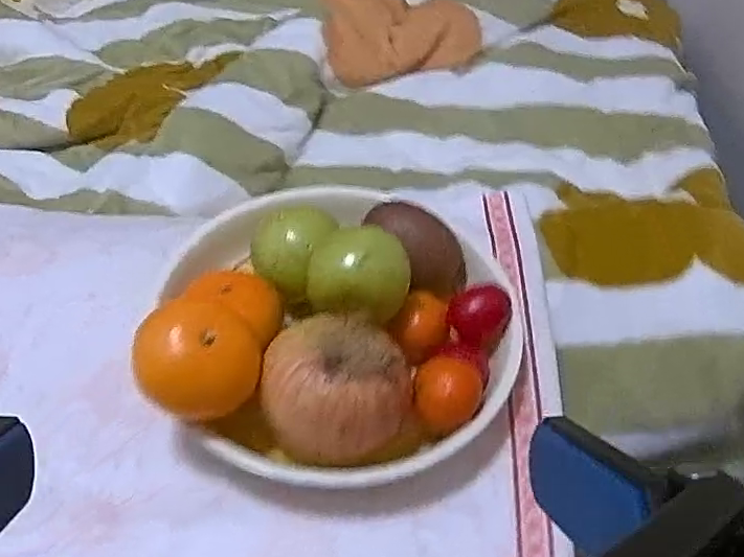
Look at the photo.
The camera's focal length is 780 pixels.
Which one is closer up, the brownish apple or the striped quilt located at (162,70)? brownish apple
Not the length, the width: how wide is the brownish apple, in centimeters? 7.2
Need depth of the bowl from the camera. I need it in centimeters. 37.8
